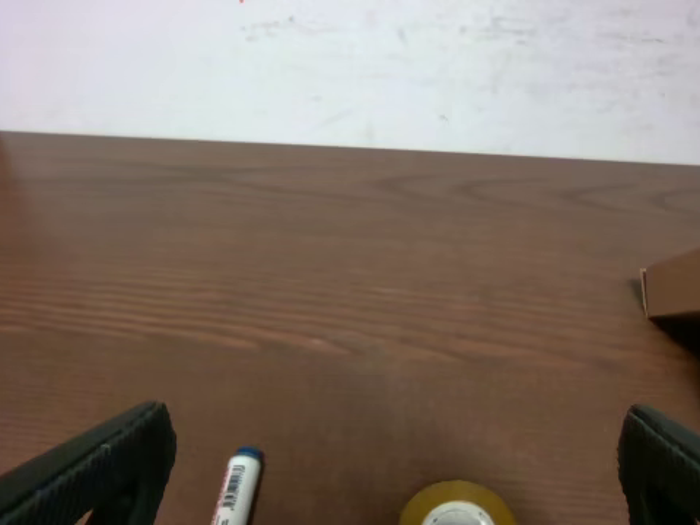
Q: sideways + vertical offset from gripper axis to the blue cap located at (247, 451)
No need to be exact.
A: Left 7 centimetres; down 12 centimetres
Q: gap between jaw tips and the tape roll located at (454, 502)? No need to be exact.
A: 14 centimetres
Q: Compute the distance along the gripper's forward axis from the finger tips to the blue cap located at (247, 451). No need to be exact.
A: 10 centimetres
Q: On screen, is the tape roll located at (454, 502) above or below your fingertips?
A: Below
